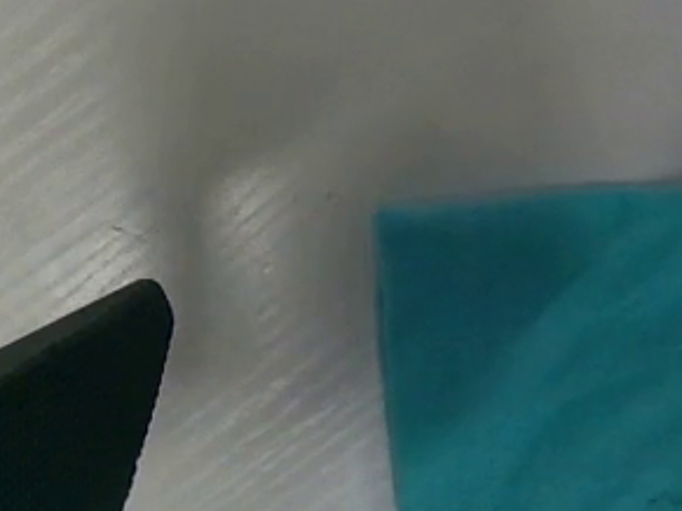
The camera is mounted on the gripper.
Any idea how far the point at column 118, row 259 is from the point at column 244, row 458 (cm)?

4.5 cm

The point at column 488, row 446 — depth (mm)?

180 mm

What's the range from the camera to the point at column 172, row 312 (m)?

0.158 m

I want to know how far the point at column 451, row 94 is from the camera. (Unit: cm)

15.9 cm

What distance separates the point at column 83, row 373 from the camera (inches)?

4.8 in

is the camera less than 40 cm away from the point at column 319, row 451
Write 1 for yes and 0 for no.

1

